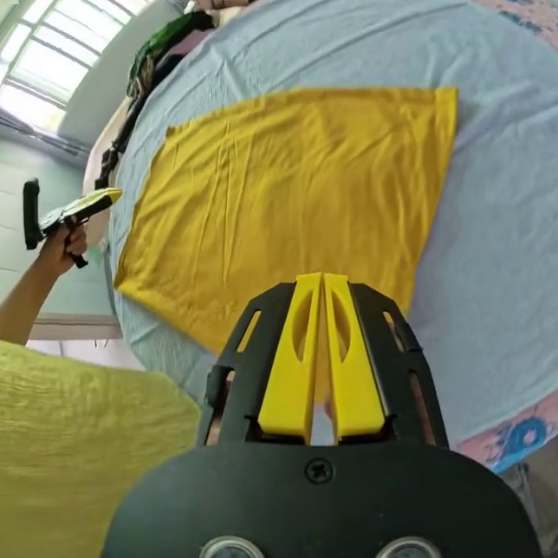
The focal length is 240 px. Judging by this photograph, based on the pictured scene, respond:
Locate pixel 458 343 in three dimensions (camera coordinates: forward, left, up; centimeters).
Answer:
(19.9, -18.5, -6.7)

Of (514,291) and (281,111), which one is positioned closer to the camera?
(514,291)

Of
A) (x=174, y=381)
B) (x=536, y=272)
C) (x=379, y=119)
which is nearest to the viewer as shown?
(x=536, y=272)

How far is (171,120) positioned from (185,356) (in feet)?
2.149

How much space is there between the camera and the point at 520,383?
15.4cm

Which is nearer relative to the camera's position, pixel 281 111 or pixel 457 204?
pixel 457 204

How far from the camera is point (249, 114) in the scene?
398mm

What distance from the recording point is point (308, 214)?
0.980 feet

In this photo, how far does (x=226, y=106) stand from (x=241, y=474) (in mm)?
614

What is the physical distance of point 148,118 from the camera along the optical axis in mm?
727

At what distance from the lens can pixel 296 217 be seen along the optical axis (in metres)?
0.309

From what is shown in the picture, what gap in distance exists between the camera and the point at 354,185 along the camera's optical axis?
0.880 ft

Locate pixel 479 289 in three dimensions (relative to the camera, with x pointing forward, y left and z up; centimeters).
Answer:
(19.5, -20.8, -1.0)

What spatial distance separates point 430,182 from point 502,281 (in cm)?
13.7

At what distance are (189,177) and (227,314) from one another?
30.1 cm

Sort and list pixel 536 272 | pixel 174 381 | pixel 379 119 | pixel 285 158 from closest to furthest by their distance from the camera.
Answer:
1. pixel 536 272
2. pixel 379 119
3. pixel 285 158
4. pixel 174 381

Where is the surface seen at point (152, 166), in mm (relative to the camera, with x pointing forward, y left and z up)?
(565, 340, 290)

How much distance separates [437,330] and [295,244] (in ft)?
0.648

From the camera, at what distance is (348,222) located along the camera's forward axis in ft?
0.880

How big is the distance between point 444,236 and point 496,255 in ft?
0.208

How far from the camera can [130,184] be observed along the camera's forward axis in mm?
661

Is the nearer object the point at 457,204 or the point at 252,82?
the point at 457,204

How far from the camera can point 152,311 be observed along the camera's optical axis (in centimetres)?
47.9
